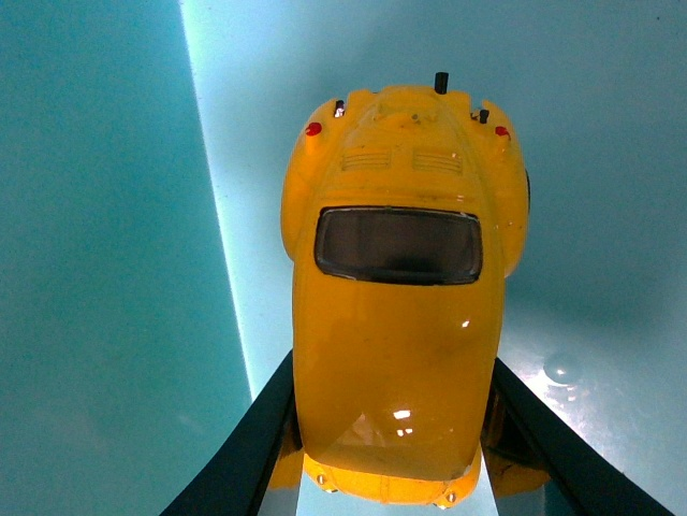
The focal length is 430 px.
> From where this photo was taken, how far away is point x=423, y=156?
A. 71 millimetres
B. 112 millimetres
A. 71 millimetres
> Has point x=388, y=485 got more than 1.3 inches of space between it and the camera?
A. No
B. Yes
B. Yes
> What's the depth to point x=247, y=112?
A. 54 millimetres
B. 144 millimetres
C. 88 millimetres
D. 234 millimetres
B. 144 millimetres
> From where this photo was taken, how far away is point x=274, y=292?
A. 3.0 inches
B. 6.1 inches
B. 6.1 inches
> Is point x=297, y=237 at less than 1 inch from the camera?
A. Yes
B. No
B. No
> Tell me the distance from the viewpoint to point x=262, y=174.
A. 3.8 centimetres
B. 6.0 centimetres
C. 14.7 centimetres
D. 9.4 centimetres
C. 14.7 centimetres
